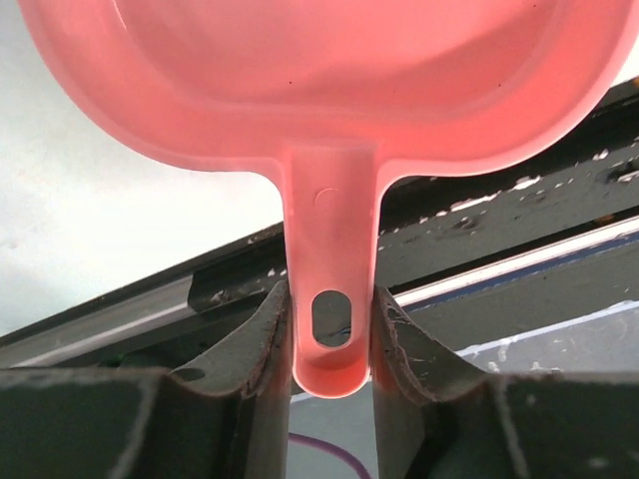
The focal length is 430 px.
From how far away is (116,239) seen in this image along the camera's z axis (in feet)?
0.653

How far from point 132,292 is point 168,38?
0.489ft

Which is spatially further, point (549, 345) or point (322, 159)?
point (549, 345)

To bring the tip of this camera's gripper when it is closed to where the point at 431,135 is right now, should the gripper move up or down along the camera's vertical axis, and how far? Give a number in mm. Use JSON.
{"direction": "up", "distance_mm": 47}

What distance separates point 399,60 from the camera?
124mm

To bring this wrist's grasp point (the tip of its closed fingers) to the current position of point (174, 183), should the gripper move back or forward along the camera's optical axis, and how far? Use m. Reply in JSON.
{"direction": "forward", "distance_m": 0.028}

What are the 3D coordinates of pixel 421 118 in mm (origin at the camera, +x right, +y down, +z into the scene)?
(29, -34, 119)

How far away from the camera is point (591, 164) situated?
0.172 meters

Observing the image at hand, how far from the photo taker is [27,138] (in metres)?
0.161

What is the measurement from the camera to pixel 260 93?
12.8 cm

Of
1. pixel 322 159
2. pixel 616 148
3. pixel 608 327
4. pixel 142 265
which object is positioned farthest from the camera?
pixel 608 327

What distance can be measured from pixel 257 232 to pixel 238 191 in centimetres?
2.4

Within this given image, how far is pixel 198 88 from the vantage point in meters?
0.125

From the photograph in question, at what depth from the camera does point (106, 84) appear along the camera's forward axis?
10.8cm

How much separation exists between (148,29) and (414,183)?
0.393 feet

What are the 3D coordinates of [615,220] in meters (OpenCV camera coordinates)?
(0.144, -0.009, 0.199)

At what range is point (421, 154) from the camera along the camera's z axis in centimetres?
11.1

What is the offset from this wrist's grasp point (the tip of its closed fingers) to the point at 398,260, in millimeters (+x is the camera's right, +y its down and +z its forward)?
(33, -8, 62)

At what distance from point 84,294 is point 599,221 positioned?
0.853 ft

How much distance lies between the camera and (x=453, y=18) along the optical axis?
118mm

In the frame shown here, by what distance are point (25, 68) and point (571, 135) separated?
202 millimetres

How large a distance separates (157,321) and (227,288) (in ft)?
0.158

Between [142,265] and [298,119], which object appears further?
[142,265]

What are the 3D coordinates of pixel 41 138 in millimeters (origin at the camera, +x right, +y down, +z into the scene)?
(-101, -37, 161)

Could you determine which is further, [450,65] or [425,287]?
[425,287]

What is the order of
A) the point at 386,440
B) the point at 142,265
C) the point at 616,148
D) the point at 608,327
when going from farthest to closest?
the point at 608,327
the point at 142,265
the point at 616,148
the point at 386,440

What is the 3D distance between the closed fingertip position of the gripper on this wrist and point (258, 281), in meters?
0.079
